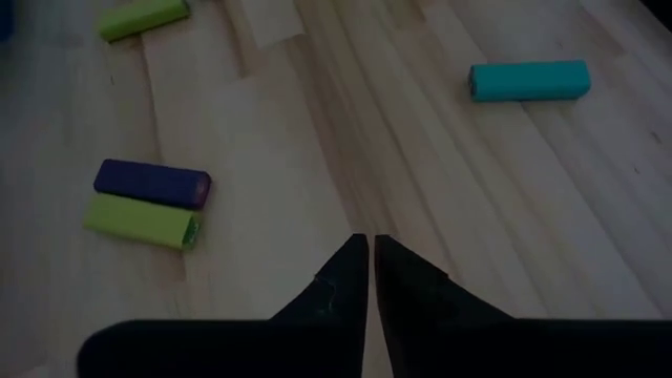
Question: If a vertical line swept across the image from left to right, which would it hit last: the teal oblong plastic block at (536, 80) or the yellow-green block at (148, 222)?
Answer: the teal oblong plastic block

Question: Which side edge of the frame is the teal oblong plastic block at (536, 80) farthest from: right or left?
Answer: left

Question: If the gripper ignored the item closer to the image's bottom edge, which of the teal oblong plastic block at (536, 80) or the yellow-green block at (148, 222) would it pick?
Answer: the teal oblong plastic block

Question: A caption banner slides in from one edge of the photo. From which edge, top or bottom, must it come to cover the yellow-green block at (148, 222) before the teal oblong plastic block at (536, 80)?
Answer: bottom

